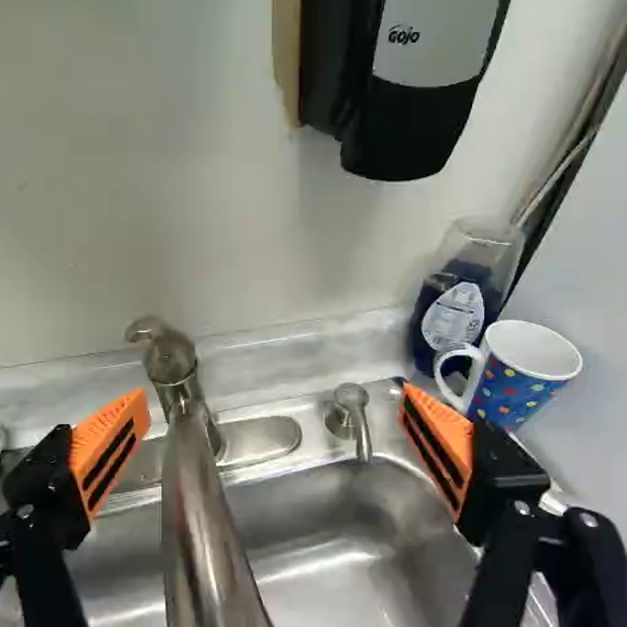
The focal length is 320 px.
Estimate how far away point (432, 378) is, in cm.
46.2
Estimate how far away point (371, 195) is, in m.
0.342
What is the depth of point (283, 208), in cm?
33.2
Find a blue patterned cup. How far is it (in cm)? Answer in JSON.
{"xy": [523, 360], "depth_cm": 32.8}
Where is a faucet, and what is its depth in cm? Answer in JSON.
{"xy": [210, 583], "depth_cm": 14.7}
